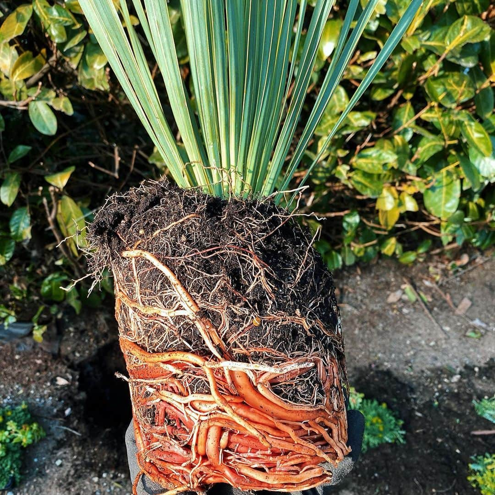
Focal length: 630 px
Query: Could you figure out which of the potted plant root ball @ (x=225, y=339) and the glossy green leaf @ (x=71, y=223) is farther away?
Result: the glossy green leaf
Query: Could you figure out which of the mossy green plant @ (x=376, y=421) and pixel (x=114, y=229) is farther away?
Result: the mossy green plant @ (x=376, y=421)
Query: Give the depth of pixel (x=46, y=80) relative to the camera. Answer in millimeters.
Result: ~887mm
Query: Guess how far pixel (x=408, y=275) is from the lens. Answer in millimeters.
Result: ~1229mm
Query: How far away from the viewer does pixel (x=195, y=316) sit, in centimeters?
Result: ~56.4cm
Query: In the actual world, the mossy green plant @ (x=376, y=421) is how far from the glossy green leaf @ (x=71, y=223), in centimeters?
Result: ~55.0cm
